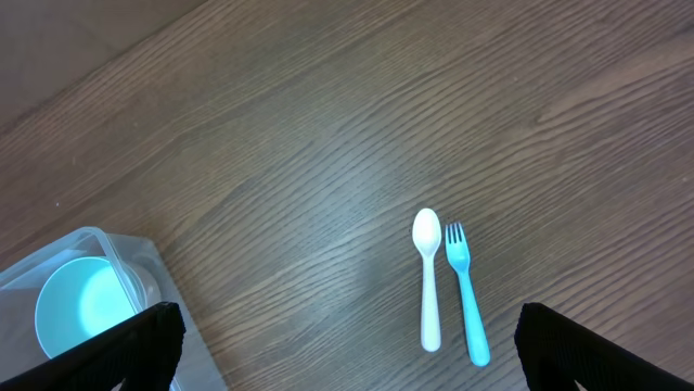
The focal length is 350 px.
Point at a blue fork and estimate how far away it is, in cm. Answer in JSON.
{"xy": [457, 243], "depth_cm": 40.4}
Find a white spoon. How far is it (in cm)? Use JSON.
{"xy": [427, 227], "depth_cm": 40.4}
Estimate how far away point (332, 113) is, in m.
0.447
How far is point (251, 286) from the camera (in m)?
0.431
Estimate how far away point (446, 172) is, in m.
0.423
